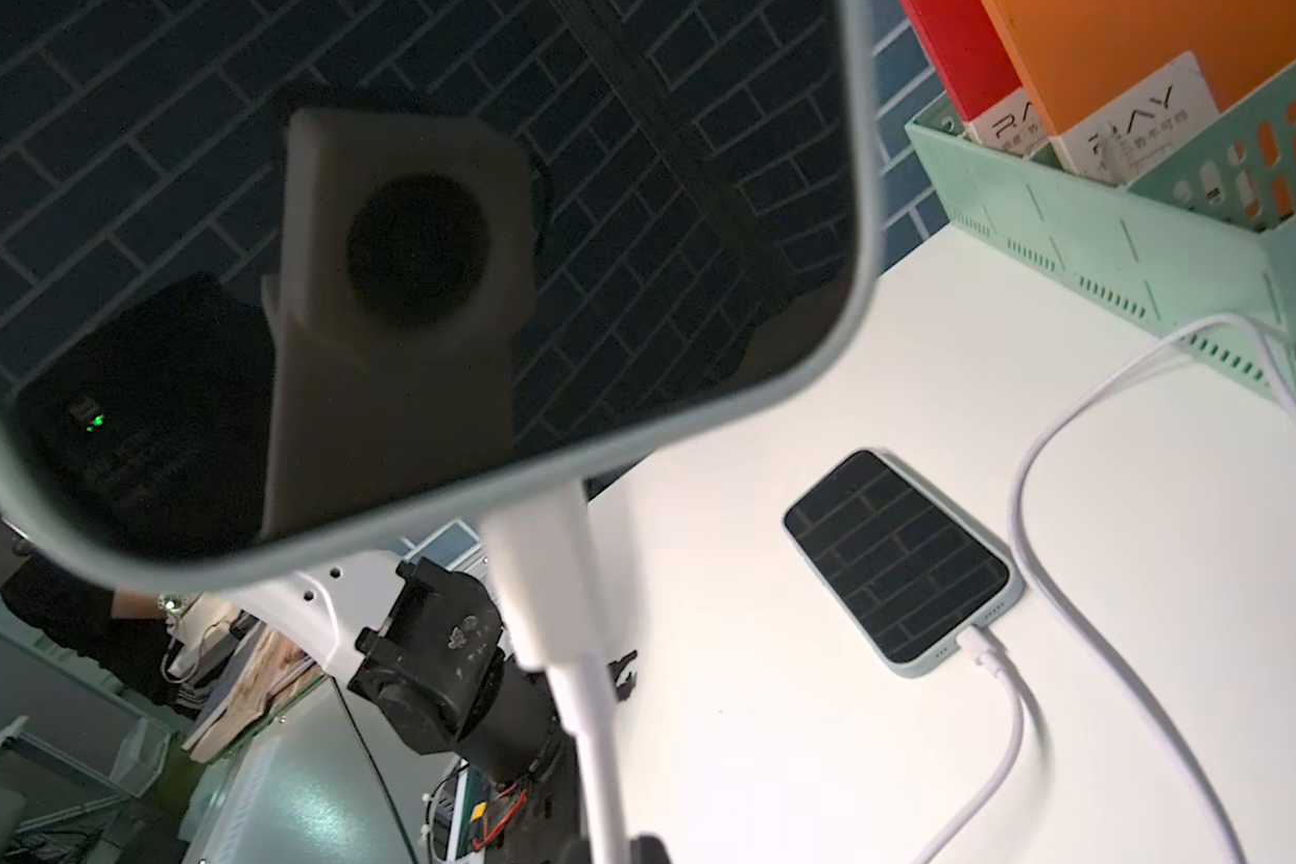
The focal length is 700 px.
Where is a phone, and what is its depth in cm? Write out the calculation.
Pixel: (925, 577)
Opposite edges: (842, 602), (958, 508)
Apparent size = sqrt((958 - 842)^2 + (602 - 508)^2) = 149 px
Physical size: about 7.4 cm
Depth = focal length * physical size / apparent size = 700 * 7.4 / 149 = 34.8 cm
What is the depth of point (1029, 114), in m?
0.425
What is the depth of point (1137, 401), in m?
0.347
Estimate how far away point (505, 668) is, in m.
0.428
